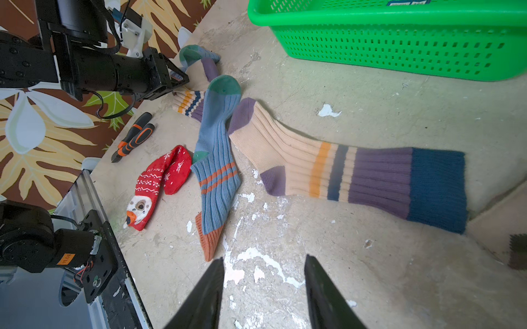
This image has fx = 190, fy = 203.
Operator: With respect to the TCP, which is closer, the argyle sock @ (409, 181) or the striped sock @ (215, 169)?
Robot: The argyle sock
Operator: Would the gripper have to move left or right to meet the green basket @ (464, 39)?
Robot: Right
Operator: Estimate how much forward motion is left before the fingertips draw level with the green basket @ (464, 39). No need to be exact. Say it as you would aloud.
Robot: Thirteen centimetres
Operator: Say whether I should move up or down, in my camera's view, to point at the green basket @ (464, 39).
Robot: Up
